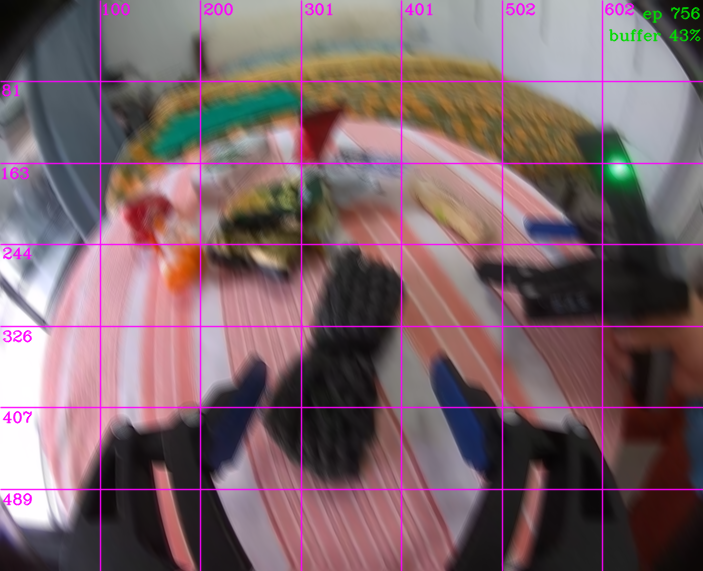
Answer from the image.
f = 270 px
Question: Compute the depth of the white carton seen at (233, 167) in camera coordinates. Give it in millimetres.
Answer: 258 mm

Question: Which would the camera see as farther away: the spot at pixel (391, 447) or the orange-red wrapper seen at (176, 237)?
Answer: the orange-red wrapper seen at (176, 237)

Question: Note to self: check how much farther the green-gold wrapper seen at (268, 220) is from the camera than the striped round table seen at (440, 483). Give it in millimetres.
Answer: 78 mm

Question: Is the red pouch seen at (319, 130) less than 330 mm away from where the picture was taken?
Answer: yes

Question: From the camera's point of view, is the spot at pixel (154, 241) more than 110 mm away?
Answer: yes

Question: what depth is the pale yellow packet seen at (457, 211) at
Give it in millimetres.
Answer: 214 mm

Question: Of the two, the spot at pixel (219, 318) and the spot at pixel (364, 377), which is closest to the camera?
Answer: the spot at pixel (364, 377)

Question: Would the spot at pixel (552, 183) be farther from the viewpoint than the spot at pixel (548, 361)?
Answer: yes

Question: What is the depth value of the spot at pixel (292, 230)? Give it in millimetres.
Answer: 193 mm

